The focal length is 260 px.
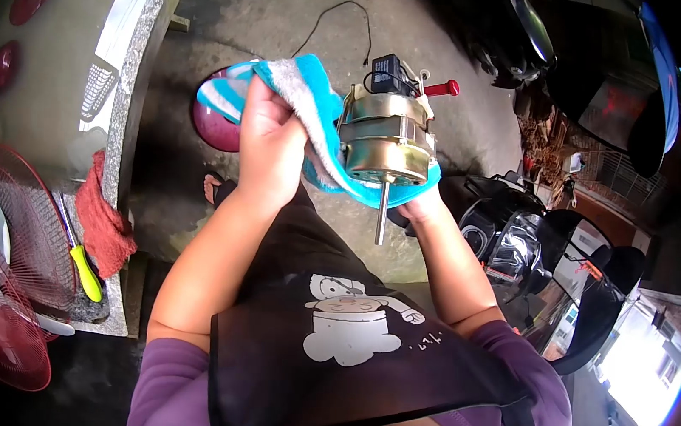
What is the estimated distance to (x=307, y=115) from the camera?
0.193 m

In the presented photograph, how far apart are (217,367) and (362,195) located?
0.215 m

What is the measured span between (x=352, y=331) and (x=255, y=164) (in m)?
0.173

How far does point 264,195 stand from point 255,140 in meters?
0.049

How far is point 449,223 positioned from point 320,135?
226 millimetres

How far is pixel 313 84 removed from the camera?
18.7 centimetres

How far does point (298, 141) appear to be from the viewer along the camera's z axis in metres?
0.206

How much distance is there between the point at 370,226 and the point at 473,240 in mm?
714

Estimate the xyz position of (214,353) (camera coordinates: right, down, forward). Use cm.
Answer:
(-10.3, 11.9, 18.0)

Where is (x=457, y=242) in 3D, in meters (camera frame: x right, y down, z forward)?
(0.165, 0.040, 0.341)

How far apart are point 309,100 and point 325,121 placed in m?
0.021

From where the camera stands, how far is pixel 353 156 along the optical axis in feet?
0.766

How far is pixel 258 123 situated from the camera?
0.665 feet

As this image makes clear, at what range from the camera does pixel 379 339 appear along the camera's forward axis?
0.220 metres

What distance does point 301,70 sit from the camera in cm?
19.0

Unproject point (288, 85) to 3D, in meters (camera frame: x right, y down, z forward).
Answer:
(-0.039, -0.101, 0.187)

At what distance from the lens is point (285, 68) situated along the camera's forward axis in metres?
0.192

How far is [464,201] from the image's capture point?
139.3 centimetres
